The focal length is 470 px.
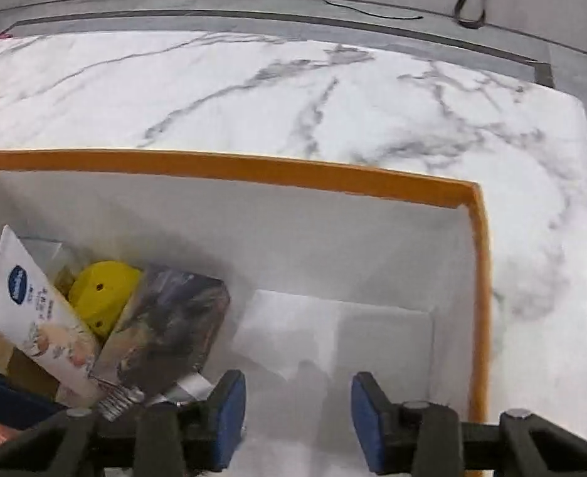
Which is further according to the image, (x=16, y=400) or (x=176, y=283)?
(x=176, y=283)

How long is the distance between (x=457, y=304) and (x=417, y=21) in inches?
57.04

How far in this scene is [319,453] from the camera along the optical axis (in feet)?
0.748

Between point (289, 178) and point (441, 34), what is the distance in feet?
4.496

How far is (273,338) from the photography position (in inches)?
10.76

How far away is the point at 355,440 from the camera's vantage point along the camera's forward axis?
23.1 centimetres

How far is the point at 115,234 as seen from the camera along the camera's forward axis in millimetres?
277

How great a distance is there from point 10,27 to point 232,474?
2394 millimetres

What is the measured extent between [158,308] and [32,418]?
11.6cm

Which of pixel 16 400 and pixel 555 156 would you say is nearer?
pixel 16 400

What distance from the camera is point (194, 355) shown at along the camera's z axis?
0.817ft

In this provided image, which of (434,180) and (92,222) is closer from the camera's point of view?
(434,180)

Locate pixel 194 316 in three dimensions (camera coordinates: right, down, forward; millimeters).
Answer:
(-57, 44, 262)

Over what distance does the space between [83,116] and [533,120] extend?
0.458m

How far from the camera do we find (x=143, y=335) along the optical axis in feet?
0.838

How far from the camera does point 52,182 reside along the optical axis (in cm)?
24.8

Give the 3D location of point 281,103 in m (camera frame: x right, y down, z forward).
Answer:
(-0.012, -0.129, 0.432)

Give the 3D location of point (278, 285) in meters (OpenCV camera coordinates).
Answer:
(-0.009, 0.029, 0.288)

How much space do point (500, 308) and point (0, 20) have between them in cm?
264.6

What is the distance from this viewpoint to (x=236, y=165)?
0.215 metres

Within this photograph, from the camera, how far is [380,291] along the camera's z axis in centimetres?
27.0

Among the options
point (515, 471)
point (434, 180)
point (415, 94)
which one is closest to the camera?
point (515, 471)

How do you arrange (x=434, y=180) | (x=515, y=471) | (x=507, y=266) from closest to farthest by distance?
(x=515, y=471), (x=434, y=180), (x=507, y=266)
